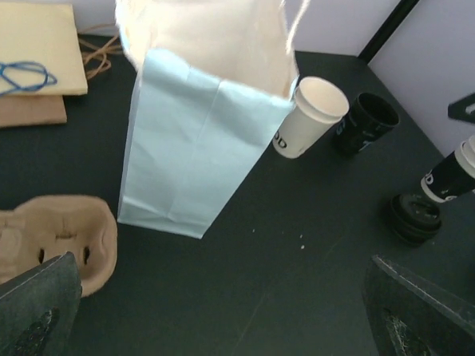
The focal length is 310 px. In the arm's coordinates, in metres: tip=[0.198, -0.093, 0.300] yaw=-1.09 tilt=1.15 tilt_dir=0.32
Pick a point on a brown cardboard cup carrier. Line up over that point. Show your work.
Brown cardboard cup carrier: at (7, 243)
Going straight down, the gripper lands: below the picture
Gap right in the picture ~ -0.137 m
Gap up in the picture ~ 0.093 m
Picture right, in the arm's axes = (cos(yaw), sin(yaw)) = (cos(-1.09), sin(-1.09)) = (0.462, -0.887)
Picture up, in the arm's axes = (-sin(yaw), cos(yaw)) = (0.887, 0.462)
Move = gap right * picture right + gap up * picture up = -0.137 * (0.462, -0.887) + 0.093 * (0.887, 0.462) = (0.019, 0.164) m
Target = tip + move = (0.198, -0.093) + (0.019, 0.164) = (0.217, 0.071) m
Distance to move = sqrt(0.019**2 + 0.164**2) = 0.165 m
Lined up already (within 0.02 m)? 0.165 >= 0.02, so no
